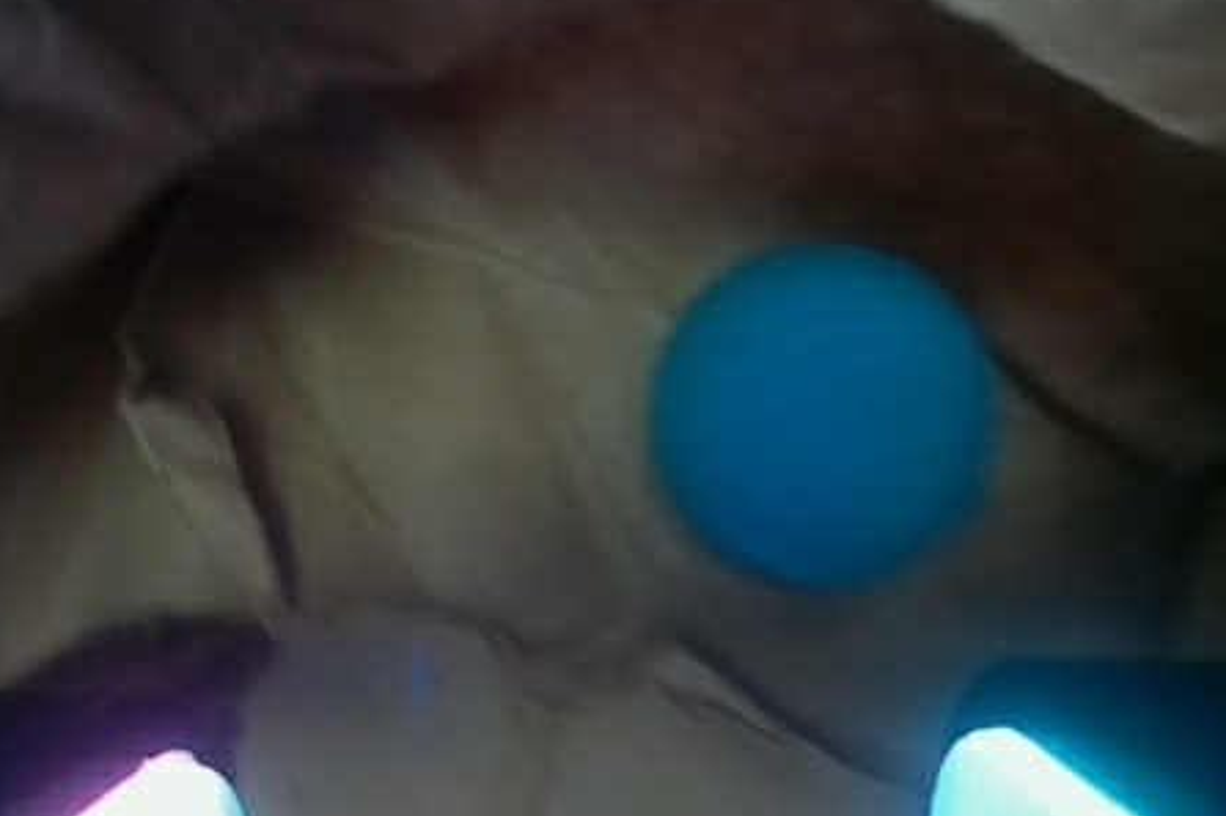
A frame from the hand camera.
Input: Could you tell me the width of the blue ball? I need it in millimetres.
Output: about 40 millimetres
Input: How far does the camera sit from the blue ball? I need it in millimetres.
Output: about 104 millimetres
